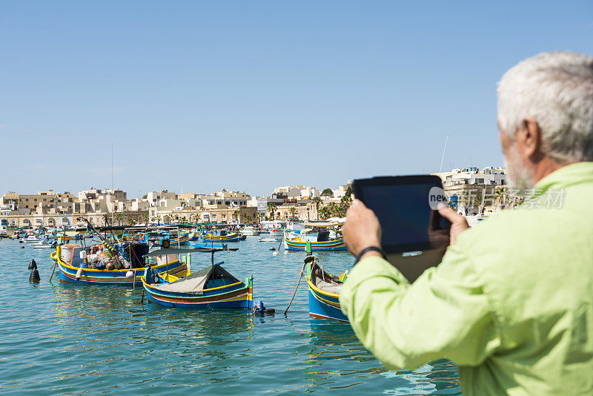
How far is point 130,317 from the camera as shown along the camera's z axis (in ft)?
72.6

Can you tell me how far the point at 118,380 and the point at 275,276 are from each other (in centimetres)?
2279

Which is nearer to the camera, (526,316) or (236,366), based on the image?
(526,316)

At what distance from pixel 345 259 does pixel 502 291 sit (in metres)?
49.0

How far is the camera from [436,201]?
7.11 feet

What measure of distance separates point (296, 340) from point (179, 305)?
7824 millimetres

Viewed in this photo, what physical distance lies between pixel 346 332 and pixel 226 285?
21.6ft

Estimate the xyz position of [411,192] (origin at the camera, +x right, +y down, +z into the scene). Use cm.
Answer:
(49, -2, 218)

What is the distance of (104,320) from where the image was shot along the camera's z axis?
2170 centimetres

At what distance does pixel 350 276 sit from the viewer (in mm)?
1506

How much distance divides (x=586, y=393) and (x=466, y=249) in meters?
0.49

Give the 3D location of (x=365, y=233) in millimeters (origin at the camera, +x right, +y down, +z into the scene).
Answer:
(225, 116, 1674)

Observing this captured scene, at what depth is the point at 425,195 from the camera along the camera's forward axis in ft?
7.22

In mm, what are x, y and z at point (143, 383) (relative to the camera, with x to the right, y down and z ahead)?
(-3905, 4719, 13008)

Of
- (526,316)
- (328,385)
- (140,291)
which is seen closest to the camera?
(526,316)

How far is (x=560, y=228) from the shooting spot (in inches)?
47.9

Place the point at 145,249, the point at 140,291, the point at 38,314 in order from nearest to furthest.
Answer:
the point at 38,314
the point at 140,291
the point at 145,249

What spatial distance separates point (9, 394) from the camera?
1245 centimetres

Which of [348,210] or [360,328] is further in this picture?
[348,210]

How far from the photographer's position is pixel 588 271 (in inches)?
47.8

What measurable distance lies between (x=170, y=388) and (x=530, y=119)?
12.7m

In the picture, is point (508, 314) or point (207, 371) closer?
point (508, 314)

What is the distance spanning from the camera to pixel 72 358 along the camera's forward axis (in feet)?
51.0
